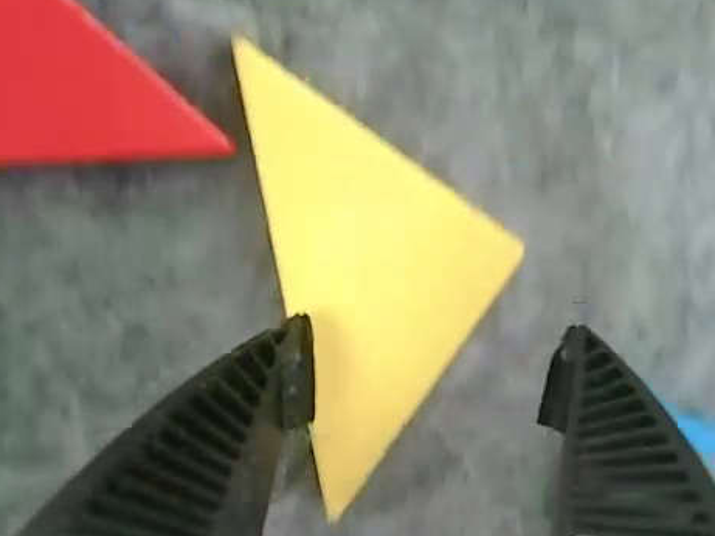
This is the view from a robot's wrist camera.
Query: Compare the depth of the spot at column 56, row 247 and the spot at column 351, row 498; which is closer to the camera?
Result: the spot at column 56, row 247
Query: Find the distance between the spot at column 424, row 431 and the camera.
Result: 166mm
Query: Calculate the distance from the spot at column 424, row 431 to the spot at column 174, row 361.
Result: 60mm
